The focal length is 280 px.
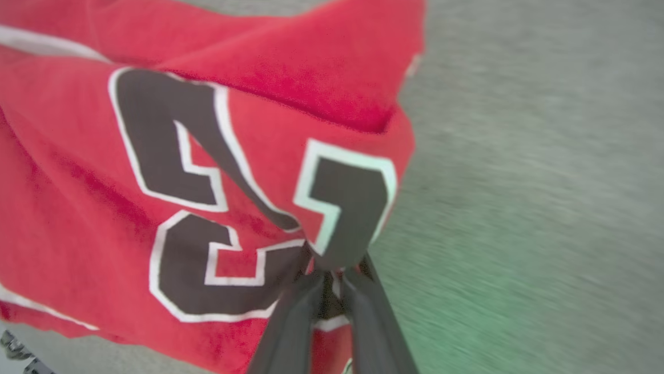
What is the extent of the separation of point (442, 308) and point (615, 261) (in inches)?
2.60

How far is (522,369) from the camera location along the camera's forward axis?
10.8 cm

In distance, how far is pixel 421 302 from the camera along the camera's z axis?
114 millimetres

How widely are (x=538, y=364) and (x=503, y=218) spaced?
2.30 inches

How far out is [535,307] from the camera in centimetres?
10.7

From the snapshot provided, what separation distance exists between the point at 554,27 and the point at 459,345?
0.130m

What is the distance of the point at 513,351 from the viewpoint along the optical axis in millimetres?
109

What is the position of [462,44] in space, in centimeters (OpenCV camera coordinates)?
(5.2, -5.6, 11.2)

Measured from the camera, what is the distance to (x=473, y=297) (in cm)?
11.1

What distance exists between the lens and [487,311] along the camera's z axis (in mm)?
110

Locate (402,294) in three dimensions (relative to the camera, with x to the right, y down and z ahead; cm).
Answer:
(2.9, 4.3, 11.5)

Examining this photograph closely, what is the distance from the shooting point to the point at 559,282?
106 millimetres

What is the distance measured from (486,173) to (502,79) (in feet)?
0.121

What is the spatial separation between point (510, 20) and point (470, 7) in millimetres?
16

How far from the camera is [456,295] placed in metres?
0.112

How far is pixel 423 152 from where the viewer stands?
113mm

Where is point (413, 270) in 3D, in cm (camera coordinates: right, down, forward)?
(3.3, 3.3, 11.4)

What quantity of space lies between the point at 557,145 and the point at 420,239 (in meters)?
0.062
